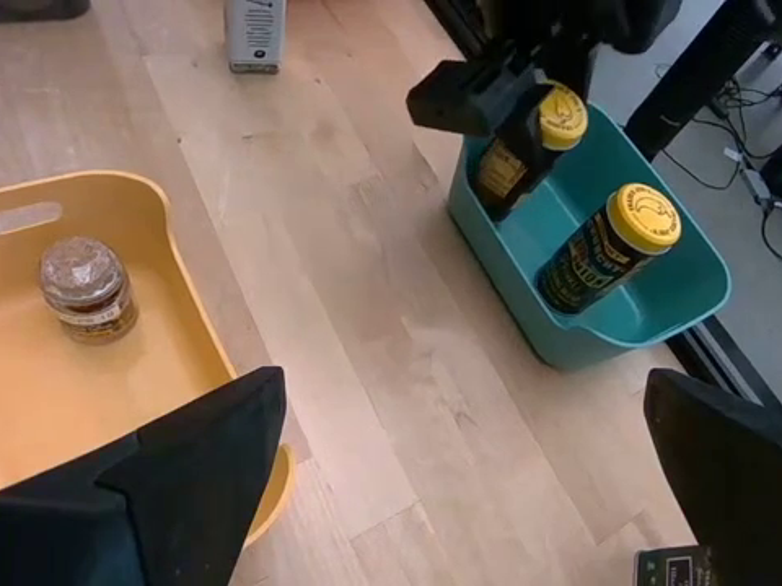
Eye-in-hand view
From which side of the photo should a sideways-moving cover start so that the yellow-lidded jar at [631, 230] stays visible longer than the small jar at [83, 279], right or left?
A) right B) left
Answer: B
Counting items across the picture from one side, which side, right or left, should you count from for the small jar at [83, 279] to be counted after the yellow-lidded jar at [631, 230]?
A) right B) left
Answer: A
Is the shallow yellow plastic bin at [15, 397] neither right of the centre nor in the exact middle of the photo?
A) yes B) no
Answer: A
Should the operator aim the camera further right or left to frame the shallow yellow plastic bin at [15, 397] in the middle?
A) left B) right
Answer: A
